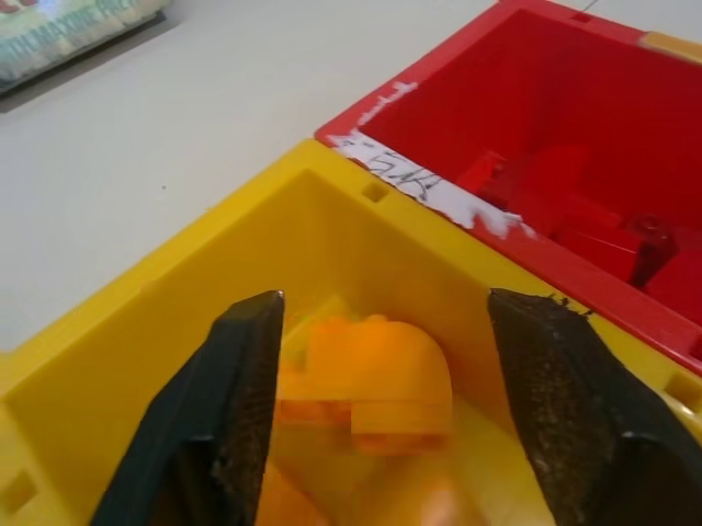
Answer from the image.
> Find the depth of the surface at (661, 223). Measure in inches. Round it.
approximately 7 in
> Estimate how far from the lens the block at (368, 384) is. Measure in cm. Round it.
approximately 13 cm
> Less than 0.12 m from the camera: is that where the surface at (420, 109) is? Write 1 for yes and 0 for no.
0
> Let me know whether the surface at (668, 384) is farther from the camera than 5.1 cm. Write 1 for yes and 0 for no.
1
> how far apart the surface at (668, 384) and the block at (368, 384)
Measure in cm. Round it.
approximately 8 cm
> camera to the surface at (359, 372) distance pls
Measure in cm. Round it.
approximately 14 cm
